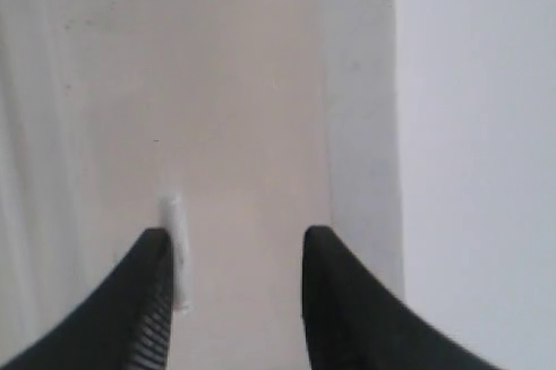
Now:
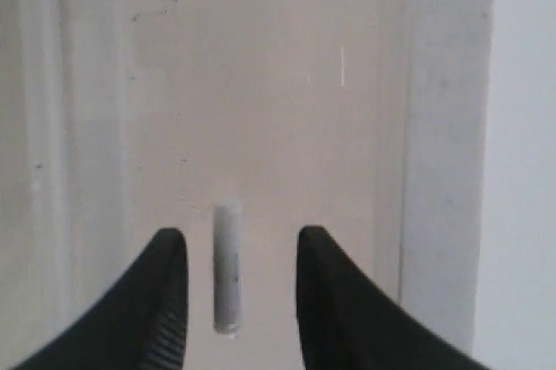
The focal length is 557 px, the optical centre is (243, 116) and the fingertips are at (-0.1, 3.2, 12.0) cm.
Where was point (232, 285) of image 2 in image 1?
[180, 268]
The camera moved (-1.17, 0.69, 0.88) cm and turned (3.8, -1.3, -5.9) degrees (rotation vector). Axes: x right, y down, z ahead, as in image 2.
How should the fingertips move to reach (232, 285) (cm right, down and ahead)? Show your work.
In image 1: (180, 268)
Lens distortion: small
Without the rotation = (180, 268) rotated by (-3.8, 1.3, 5.9) degrees = (174, 301)
Disparity in x = 174 - 232 = -58 px
Pixels from centre = 174 - 243 = -69 px
Depth = (focal length * move right - pixels from centre * move ahead) / disparity = (557 * (-1.17) - (-69) * 0.88) / (-58) = (-651.69 - (-60.72)) / (-58) = -590.97 / (-58) = 10.2 cm
Right of the camera = (x - centre x) * depth / focal length = (232 - 243) * 10.2 / 557 = -0.2 cm
Down from the camera = (y - centre y) * depth / focal length = (285 - 116) * 10.2 / 557 = 3.1 cm
Offset = (right, down, depth) - fingertips = (-0.2, 3.1, 10.2) - (-0.1, 3.2, 12.0) = (-0.1, -0.1, -1.8) cm
Between the fingers? yes
